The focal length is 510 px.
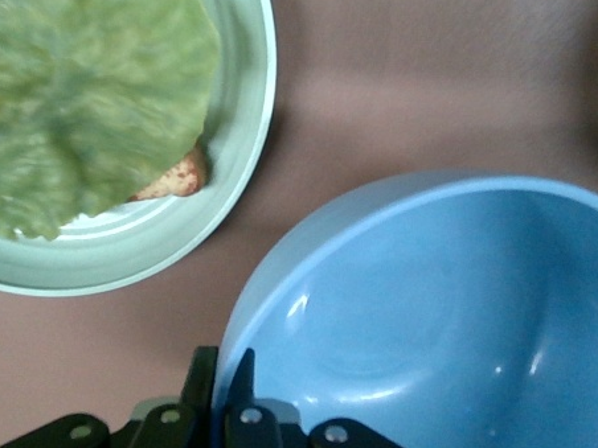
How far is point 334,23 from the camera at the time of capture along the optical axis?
0.658 feet

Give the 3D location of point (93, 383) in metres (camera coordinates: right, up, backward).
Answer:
(-0.111, -0.086, -0.270)

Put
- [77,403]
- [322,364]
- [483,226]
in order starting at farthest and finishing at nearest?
[77,403] → [322,364] → [483,226]

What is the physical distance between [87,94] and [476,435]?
0.187 meters

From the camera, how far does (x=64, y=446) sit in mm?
103

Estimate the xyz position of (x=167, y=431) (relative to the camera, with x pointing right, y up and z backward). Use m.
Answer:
(-0.029, -0.045, -0.112)

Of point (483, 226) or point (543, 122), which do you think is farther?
point (543, 122)

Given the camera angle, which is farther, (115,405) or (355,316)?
(115,405)

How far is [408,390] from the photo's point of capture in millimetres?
202

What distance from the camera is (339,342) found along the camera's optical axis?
0.193 m

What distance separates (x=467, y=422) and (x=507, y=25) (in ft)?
0.496

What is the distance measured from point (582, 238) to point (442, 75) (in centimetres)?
8.7

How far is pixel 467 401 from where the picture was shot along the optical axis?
197 millimetres

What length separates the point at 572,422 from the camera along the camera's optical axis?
6.86 inches

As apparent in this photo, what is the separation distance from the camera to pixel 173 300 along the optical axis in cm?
25.0

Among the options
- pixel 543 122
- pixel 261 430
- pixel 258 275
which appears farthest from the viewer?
pixel 543 122

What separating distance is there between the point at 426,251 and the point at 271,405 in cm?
7.7

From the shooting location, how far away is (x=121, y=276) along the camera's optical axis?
0.216 meters

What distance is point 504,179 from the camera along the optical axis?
0.124 metres

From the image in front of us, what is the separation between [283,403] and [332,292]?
0.056m

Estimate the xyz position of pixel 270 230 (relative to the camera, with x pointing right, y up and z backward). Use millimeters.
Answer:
(-13, -3, -236)

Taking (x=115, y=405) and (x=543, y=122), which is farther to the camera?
(x=115, y=405)

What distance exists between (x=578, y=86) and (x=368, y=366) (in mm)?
140
